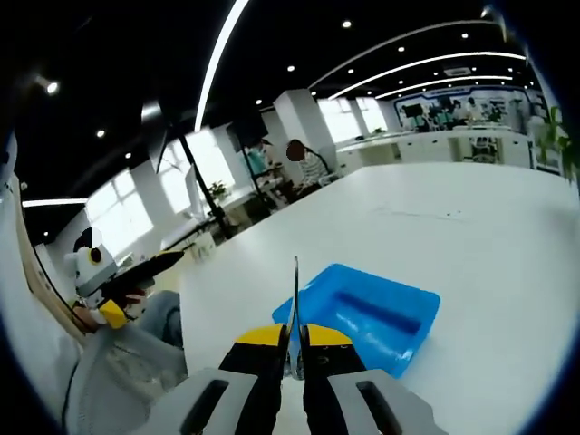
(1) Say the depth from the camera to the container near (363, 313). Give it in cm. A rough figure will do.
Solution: 23 centimetres
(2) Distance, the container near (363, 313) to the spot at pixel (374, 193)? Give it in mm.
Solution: 512 millimetres
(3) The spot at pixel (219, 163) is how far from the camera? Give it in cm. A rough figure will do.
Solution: 406 centimetres
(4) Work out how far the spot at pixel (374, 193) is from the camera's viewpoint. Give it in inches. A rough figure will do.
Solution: 25 inches
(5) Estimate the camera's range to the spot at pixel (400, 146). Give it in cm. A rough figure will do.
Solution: 219 centimetres
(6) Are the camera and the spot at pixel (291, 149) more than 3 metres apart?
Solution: no
